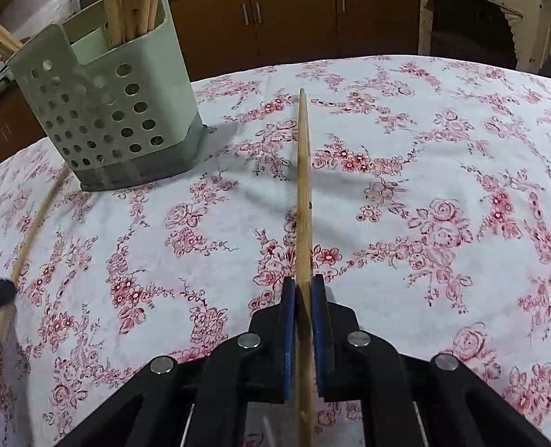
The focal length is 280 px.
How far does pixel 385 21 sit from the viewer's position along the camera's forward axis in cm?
101.4

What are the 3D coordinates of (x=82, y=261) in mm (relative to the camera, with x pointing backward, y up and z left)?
(-169, -28, 140)

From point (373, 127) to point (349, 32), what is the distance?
48.55 inches

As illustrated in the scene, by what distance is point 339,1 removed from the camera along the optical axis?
95.7 cm

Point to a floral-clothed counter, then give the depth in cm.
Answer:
[488,191], 14.6 cm

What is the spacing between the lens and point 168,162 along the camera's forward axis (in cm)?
19.7

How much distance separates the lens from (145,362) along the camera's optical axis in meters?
0.121

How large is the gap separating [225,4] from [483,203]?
1.314 meters

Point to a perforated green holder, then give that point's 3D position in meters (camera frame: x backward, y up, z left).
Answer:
(107, 108), at (-0.154, 0.074, 0.114)

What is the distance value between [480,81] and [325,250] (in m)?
0.298

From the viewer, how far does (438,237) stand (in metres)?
0.135

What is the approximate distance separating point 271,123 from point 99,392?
0.228 m

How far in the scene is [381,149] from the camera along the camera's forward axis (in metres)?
0.185

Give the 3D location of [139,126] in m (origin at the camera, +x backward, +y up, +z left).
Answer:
(-0.170, 0.065, 0.094)

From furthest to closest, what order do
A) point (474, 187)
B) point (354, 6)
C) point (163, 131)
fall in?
point (354, 6)
point (163, 131)
point (474, 187)

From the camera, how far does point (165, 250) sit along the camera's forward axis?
0.530 ft

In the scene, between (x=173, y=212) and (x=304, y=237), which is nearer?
(x=304, y=237)

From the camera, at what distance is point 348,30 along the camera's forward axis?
3.523 ft

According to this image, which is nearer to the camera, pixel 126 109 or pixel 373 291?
pixel 373 291
